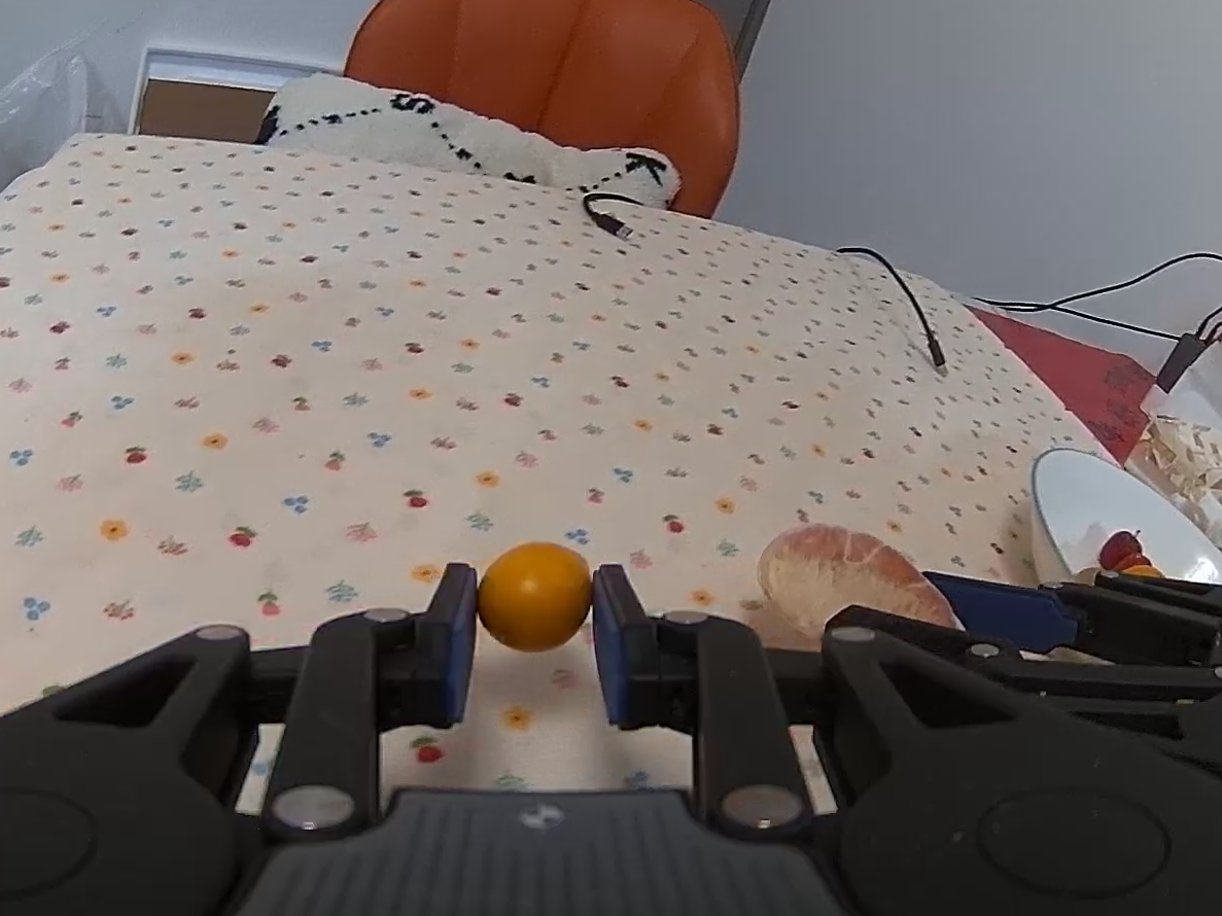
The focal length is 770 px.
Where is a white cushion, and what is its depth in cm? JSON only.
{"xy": [466, 137], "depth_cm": 80.1}
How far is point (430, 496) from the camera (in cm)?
23.4
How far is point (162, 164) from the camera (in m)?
0.379
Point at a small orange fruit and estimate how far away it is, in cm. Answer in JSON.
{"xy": [535, 610], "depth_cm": 14.5}
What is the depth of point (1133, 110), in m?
0.790
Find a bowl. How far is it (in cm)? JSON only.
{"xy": [1094, 518], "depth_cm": 32.3}
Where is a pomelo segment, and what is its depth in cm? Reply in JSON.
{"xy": [847, 585], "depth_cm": 19.2}
